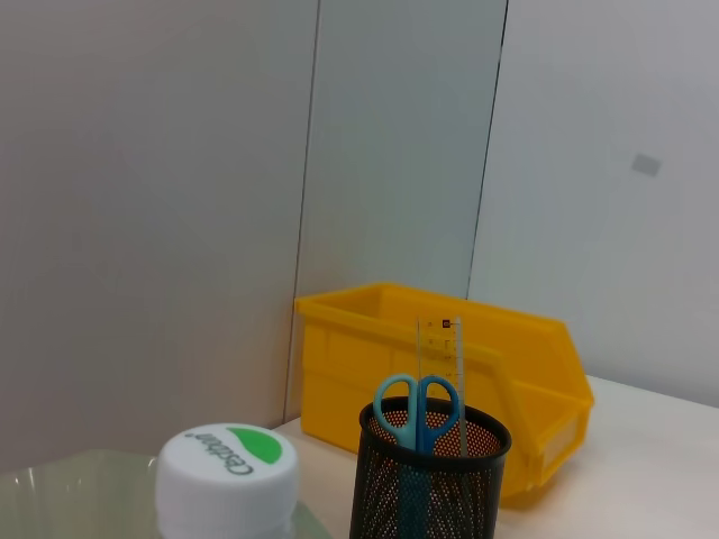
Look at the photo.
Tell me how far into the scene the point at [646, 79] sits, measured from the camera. About 81.0 centimeters.
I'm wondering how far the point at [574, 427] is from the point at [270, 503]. About 45.4 centimeters.
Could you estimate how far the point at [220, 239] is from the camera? About 50.8 centimeters.
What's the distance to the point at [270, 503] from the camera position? About 14.6 centimeters.
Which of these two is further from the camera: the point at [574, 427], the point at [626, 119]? The point at [626, 119].
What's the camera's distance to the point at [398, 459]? About 34.2 centimeters.
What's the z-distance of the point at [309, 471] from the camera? About 53.2 centimeters.
